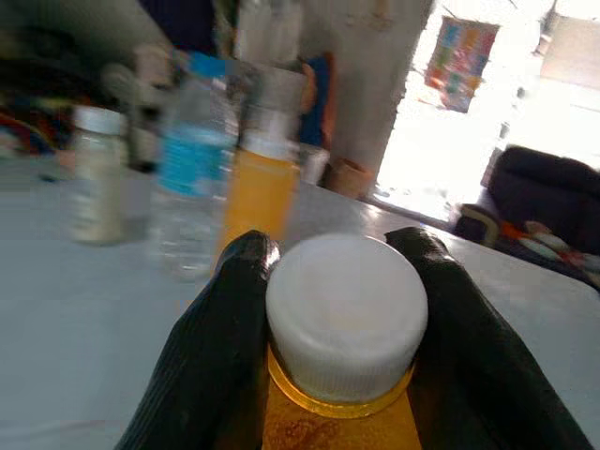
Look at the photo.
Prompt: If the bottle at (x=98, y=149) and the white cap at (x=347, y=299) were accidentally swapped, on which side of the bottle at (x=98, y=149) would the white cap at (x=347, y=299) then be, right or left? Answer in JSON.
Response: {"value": "left"}

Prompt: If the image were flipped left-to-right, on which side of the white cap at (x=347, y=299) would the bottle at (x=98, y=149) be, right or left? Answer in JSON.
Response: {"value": "right"}

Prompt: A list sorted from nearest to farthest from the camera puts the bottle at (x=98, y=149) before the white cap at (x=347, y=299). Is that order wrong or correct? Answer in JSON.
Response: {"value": "wrong"}

